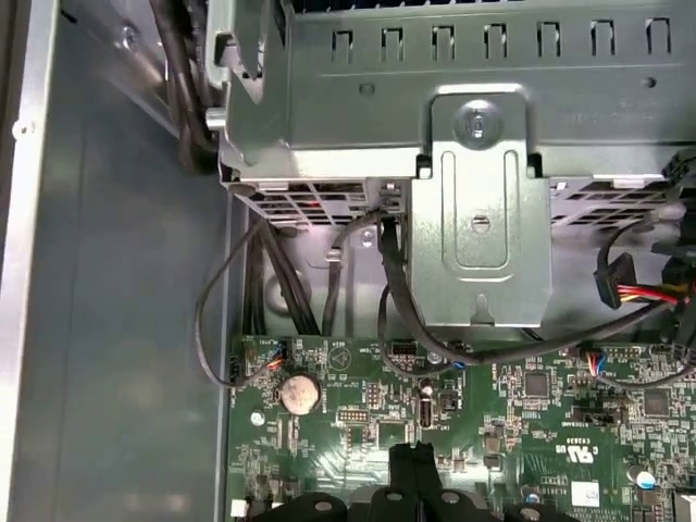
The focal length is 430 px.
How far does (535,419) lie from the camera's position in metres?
0.22

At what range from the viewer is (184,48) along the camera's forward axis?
0.14 meters

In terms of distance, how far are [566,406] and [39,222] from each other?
23.3cm

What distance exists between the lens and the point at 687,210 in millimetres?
171

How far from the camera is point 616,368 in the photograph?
217 millimetres

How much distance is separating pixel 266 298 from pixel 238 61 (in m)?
0.16

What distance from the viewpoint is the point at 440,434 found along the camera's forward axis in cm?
22.2

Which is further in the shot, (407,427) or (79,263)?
(407,427)

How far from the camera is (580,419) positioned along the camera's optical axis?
0.700ft

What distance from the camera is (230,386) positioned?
8.43 inches

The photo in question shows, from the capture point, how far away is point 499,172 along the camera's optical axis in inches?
5.94

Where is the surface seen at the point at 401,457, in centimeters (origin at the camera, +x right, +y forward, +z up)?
(1.6, 12.1, -5.3)

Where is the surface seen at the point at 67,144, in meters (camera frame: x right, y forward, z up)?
(-0.070, 0.107, 0.031)

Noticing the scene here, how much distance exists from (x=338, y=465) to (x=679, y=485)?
0.17 m

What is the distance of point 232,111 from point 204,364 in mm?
132

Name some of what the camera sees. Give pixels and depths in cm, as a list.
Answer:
- metal cage (479, 218): 15.1 cm

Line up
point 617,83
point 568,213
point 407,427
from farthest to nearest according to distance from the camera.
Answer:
point 407,427 > point 568,213 > point 617,83

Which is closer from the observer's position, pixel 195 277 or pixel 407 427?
pixel 195 277
